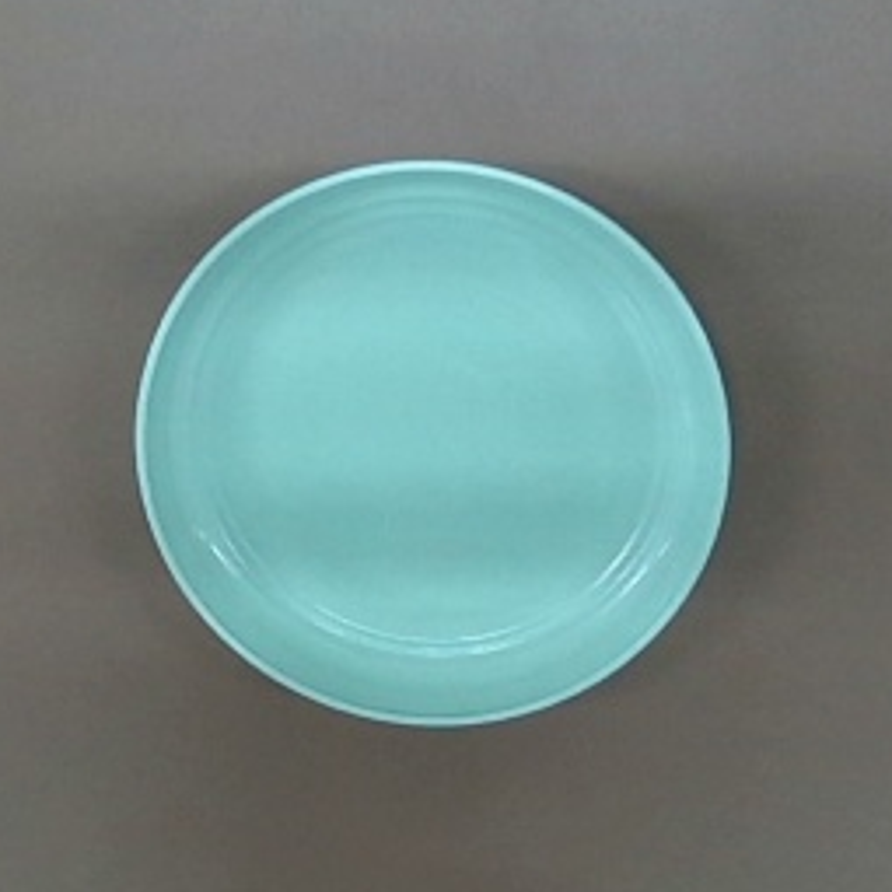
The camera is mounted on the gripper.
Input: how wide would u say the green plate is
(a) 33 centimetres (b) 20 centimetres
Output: b
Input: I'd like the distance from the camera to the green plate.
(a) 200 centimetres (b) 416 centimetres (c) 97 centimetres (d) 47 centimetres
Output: d
